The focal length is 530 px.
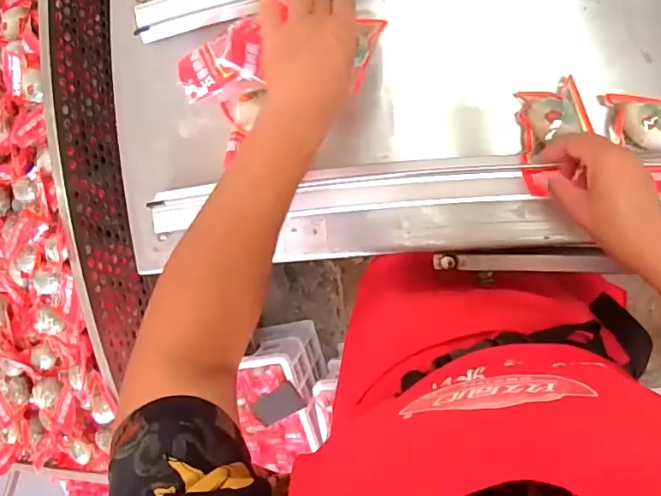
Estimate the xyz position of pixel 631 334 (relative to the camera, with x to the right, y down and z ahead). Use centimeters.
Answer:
(30.9, 8.5, 47.5)

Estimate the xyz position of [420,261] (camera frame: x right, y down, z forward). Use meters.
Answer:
(0.113, 0.017, 0.652)

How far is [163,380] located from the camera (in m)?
0.327

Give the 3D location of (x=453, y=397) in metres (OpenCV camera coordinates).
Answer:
(0.069, 0.085, 0.283)

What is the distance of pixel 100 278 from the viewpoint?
750mm

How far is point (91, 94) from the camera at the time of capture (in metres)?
0.754

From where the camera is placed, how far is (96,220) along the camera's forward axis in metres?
0.758

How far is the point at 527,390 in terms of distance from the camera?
269mm

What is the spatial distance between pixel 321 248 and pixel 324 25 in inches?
10.40

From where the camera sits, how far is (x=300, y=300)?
153.4 centimetres

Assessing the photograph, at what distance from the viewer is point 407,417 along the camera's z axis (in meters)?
0.280

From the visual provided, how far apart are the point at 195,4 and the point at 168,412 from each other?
46.0 centimetres

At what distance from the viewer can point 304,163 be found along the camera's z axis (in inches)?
15.98

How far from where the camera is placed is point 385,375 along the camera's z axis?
458 mm
